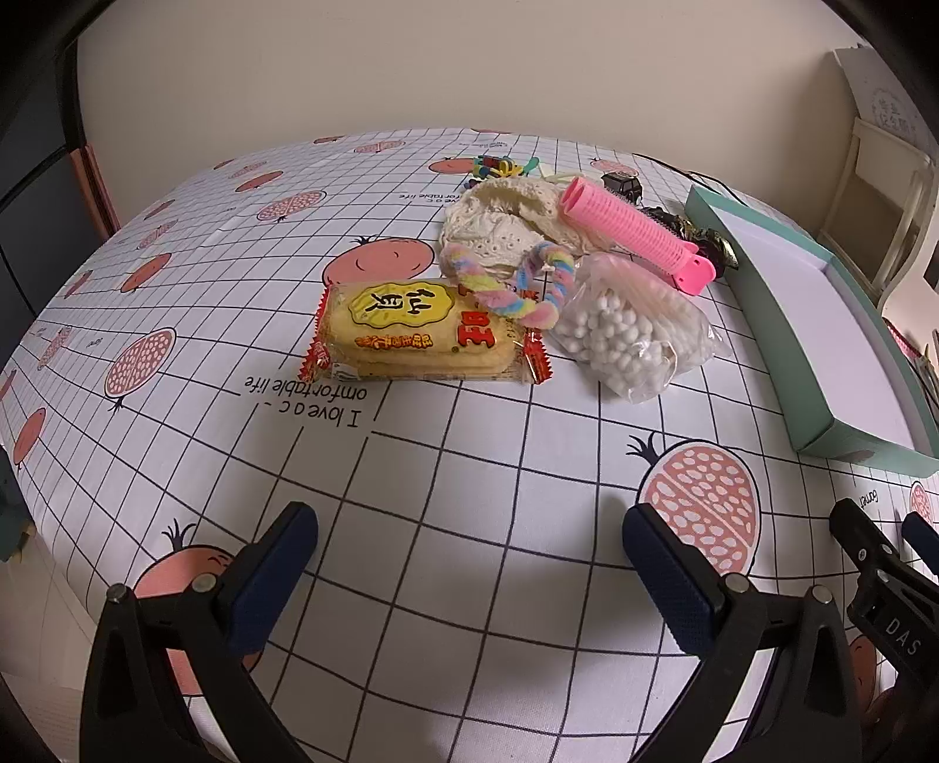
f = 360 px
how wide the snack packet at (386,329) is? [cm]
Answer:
Around 4.2 centimeters
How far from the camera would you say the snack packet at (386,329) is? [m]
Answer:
Around 0.133 meters
